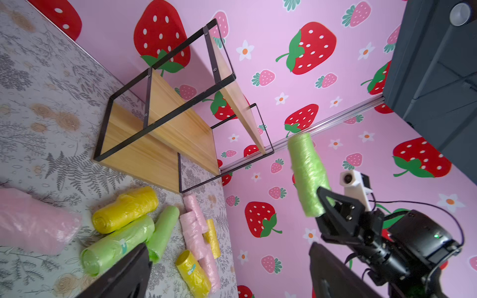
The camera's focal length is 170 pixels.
If horizontal pixel positions are counted from the image's right edge, is the yellow roll at 138,202's value larger or smaller than the gripper's?

Larger

If one person said the pink roll at 38,228 is left of the yellow roll at 138,202 and another said the yellow roll at 138,202 is left of the pink roll at 38,228, which claim would be right, the first claim or the second claim?

The first claim

Suppose the yellow roll at 138,202 and the pink roll at 38,228 were shifted, keeping their distances from the camera, so it looked straight through both. Which would be at the back, the pink roll at 38,228 or the yellow roll at 138,202?

The yellow roll

Leaving out the nearer of the pink roll at 38,228 and the yellow roll at 138,202 to the camera, is the yellow roll at 138,202 the one left?

Yes

